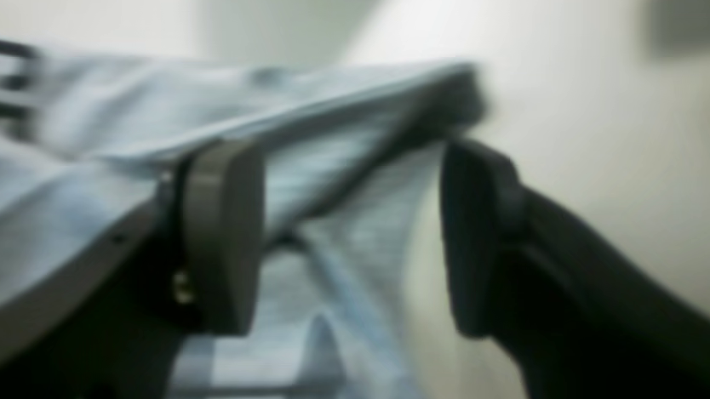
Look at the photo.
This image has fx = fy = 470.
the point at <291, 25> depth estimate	20.9cm
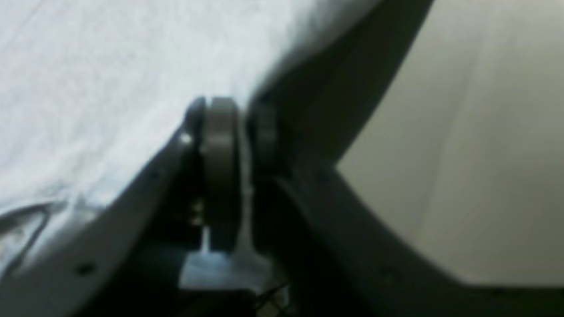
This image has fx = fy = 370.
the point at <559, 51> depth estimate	13.3cm
